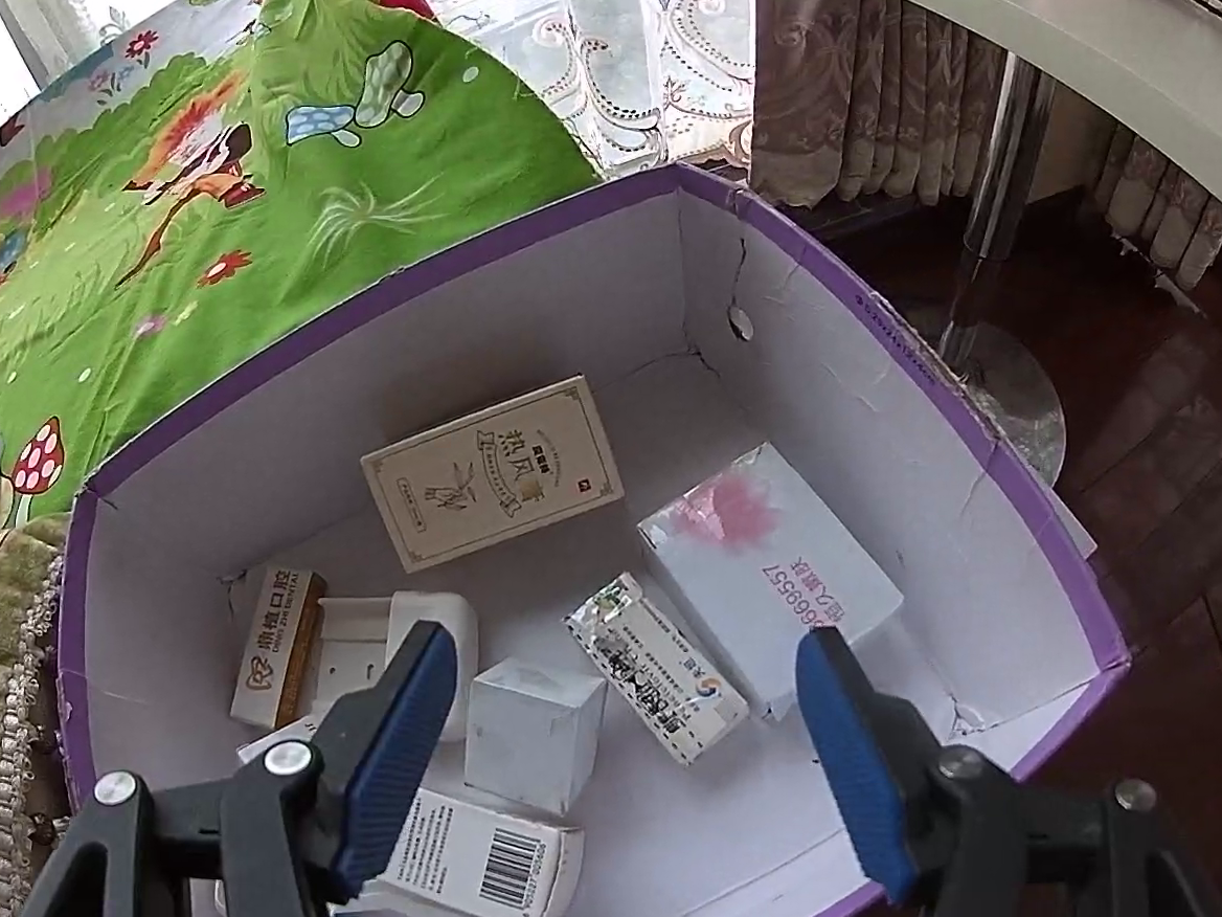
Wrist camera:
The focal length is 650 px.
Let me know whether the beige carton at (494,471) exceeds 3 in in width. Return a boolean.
False
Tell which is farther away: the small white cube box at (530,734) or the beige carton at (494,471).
beige carton
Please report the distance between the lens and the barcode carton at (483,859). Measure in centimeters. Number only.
18.5
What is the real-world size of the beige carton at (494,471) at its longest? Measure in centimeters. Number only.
9.6
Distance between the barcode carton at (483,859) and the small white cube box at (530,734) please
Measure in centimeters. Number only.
4.9
